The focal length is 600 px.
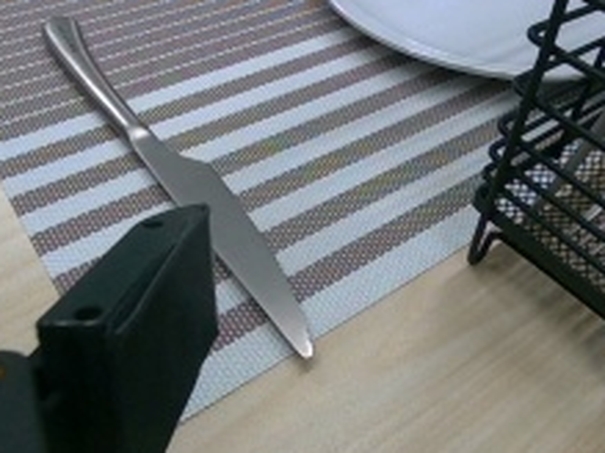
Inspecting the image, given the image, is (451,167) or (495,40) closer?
(451,167)

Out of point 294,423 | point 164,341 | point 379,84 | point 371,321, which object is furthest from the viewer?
point 379,84

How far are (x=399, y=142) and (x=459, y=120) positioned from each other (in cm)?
3.5

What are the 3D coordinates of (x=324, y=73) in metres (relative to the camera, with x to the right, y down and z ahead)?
(0.012, -0.077, 0.298)

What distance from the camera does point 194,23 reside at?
1.073 ft

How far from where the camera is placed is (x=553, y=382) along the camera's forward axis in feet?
0.610

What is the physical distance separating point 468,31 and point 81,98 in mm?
199

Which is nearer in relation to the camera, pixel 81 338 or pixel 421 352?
pixel 81 338

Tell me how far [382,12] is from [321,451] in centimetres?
24.0

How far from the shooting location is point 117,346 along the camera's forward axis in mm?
69

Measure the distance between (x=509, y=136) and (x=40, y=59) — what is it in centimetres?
23.6

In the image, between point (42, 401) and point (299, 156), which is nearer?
point (42, 401)

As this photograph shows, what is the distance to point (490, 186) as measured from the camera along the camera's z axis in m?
0.187

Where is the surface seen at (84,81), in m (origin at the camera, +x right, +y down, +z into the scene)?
(-0.098, -0.066, 0.282)

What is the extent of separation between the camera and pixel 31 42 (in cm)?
31.2

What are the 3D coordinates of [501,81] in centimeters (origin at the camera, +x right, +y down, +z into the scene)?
(10.2, -7.4, 29.5)

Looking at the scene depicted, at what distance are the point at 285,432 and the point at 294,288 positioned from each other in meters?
0.051

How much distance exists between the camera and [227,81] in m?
0.292

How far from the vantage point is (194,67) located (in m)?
0.299

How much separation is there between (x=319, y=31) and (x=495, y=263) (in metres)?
0.173

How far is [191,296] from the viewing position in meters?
0.090

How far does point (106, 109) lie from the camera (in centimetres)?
26.9

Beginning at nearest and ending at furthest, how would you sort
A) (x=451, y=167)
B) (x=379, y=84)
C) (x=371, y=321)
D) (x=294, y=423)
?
(x=294, y=423) < (x=371, y=321) < (x=451, y=167) < (x=379, y=84)
